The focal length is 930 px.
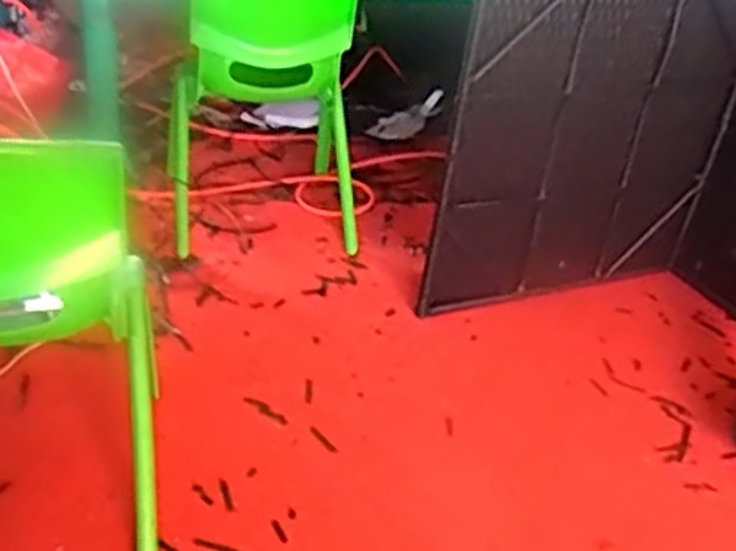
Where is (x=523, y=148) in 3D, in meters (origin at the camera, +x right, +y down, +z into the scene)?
(0.261, -0.213, 1.583)

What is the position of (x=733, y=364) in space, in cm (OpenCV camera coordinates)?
(65.0, 16.0, 165.9)

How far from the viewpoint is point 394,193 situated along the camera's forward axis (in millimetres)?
2165

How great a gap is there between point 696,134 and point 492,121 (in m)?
0.475

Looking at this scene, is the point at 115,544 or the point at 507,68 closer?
the point at 115,544

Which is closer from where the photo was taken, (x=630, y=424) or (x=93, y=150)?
(x=93, y=150)

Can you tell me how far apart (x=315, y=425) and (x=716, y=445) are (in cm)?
62.7

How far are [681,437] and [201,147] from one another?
126.8cm

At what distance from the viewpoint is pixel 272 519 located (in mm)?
1209

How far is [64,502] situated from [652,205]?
1206 mm

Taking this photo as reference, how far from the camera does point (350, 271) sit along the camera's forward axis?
1.787 meters

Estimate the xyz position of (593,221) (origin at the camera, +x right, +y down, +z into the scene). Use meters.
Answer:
(0.419, -0.100, 1.748)

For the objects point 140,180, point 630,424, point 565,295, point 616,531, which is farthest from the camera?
point 140,180

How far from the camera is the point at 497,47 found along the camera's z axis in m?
1.455

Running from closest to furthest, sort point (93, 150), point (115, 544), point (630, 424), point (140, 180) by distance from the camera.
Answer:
point (93, 150)
point (115, 544)
point (630, 424)
point (140, 180)

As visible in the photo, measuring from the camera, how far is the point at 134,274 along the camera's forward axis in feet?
3.561

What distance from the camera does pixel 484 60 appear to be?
4.755ft

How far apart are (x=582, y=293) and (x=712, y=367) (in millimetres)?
275

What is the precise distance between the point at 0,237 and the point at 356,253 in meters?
0.965

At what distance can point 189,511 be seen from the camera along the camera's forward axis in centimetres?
119.4

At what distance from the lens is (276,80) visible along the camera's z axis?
172.3 cm

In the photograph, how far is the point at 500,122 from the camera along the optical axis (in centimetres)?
153.6

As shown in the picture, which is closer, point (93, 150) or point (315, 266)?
point (93, 150)
